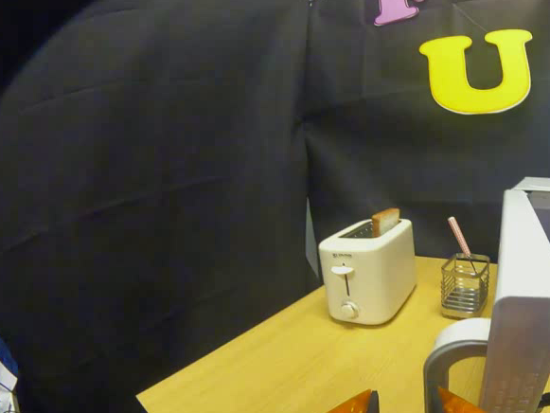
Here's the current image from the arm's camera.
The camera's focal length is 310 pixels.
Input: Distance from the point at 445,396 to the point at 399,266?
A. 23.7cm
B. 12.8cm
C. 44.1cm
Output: C. 44.1cm
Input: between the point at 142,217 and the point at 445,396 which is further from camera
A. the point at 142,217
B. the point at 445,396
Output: A. the point at 142,217
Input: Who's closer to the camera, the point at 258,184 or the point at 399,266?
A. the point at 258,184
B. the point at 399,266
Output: B. the point at 399,266
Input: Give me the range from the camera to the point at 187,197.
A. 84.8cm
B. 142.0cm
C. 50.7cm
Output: A. 84.8cm
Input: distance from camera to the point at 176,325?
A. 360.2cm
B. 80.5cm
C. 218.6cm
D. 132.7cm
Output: B. 80.5cm
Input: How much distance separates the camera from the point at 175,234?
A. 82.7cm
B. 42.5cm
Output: A. 82.7cm
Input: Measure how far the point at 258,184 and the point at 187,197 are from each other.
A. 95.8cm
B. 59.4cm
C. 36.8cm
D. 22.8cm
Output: D. 22.8cm
